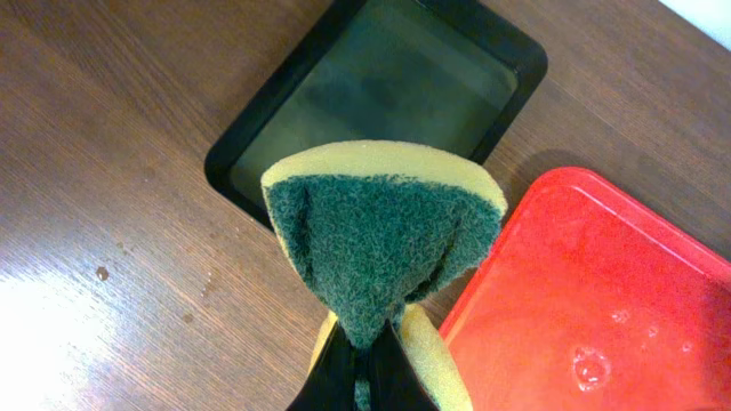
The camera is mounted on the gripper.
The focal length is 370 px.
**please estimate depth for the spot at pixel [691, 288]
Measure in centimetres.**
34.6 centimeters.

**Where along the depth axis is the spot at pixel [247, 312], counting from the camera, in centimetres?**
32.4 centimeters.

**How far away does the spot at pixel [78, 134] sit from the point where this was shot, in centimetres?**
33.7 centimeters.

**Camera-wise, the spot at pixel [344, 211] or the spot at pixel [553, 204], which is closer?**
The spot at pixel [344, 211].

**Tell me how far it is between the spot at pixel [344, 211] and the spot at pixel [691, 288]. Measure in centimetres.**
42.1 centimeters.

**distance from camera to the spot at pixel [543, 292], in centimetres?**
33.9 centimeters.

